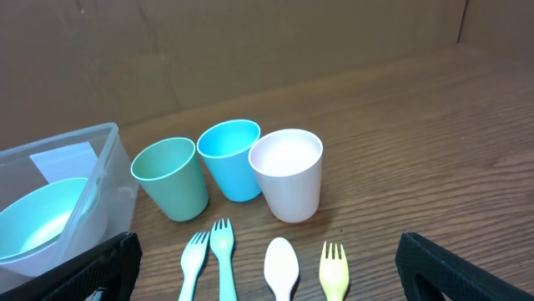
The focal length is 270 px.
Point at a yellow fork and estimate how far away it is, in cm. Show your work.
Pixel: (335, 277)
Endpoints: (319, 271), (348, 271)
Size in the image = 348 − 319 = 29 px
Actual size ≈ 2.5 cm
Depth = focal length × actual size ÷ size in the image = 270 × 2.5 ÷ 29 = 23.3 cm
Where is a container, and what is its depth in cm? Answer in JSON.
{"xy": [80, 154], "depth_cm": 37.9}
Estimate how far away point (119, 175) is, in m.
0.351
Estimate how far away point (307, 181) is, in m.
0.259
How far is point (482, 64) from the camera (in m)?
0.526
